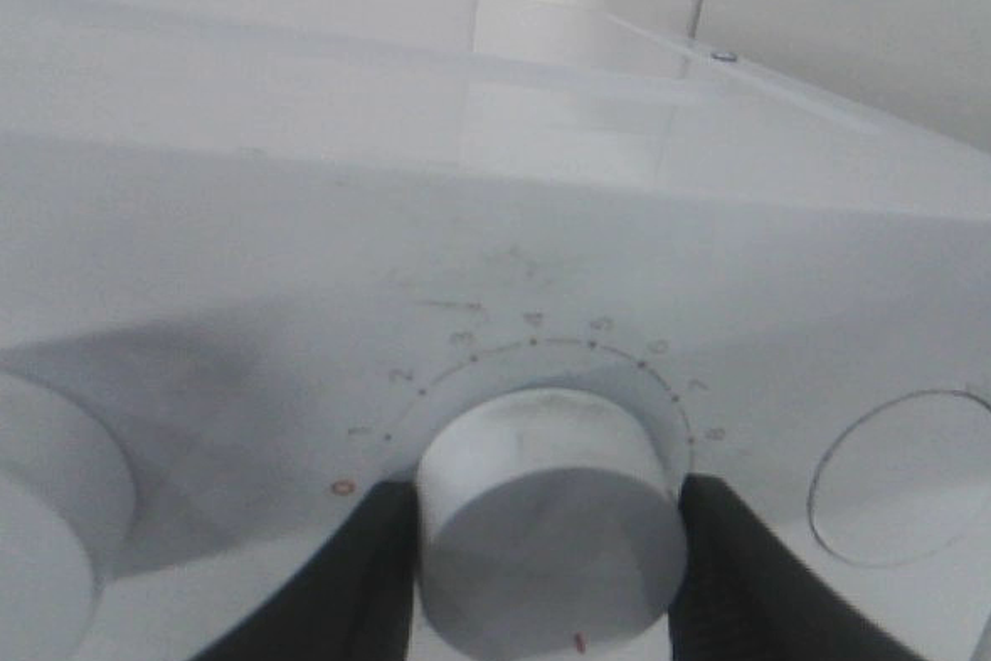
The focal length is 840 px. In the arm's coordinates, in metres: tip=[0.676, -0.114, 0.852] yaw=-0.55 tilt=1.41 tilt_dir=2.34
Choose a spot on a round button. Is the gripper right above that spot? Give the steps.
Round button: pixel (907, 478)
Going straight down, the gripper lands at: (829, 529)
Error right in the image ≈ -0.001 m
Error up in the image ≈ 0.007 m
Image right, in the arm's axes = (cos(yaw), sin(yaw)) = (cos(-0.55), sin(-0.55)) = (0.853, -0.523)
Image up, in the arm's axes = (-sin(yaw), cos(yaw)) = (0.523, 0.853)
Move = error right × image right + error up × image up = -0.001 × (0.853, -0.523) + 0.007 × (0.523, 0.853) = (0.003, 0.006) m
Goal = tip + move = (0.676, -0.114) + (0.003, 0.006) = (0.679, -0.108) m
Length of the move = √(0.003² + 0.006²) = 0.007 m
Lined up (within 0.02 m)? 0.007 < 0.02, so yes
